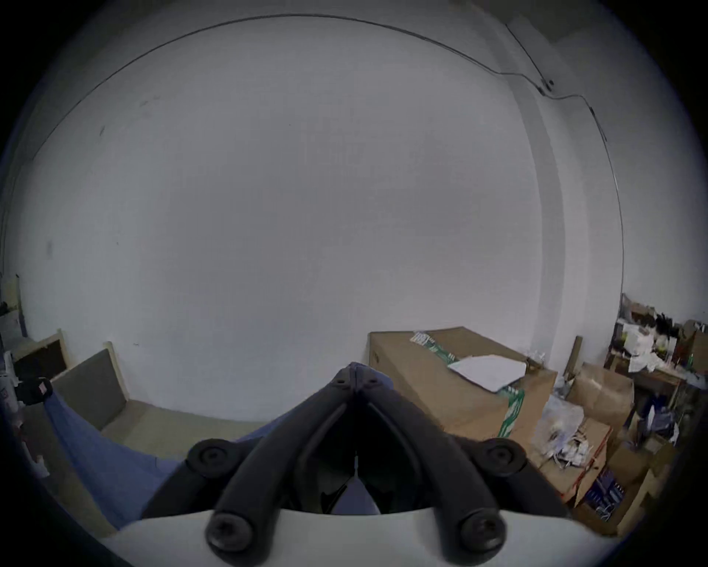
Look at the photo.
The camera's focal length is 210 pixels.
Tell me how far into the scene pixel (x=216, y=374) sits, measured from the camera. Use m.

About 0.798 m

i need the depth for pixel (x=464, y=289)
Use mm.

About 1015 mm

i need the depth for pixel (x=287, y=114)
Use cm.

About 72.4 cm

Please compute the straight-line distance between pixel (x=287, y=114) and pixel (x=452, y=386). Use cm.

About 123.6 cm

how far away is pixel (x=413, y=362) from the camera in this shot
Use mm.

About 659 mm

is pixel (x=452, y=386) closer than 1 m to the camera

Yes

